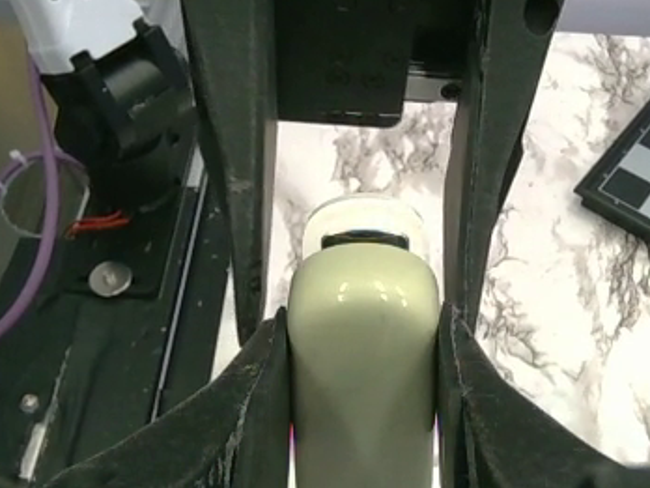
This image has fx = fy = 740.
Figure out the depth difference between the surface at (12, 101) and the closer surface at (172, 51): 164 mm
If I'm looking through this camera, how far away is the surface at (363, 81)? 206 mm
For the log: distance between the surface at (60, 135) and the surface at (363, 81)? 369 mm
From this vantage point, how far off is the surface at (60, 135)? 520 mm
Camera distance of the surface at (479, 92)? 164 mm
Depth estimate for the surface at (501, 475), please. 70 mm
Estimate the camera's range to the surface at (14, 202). 597 mm
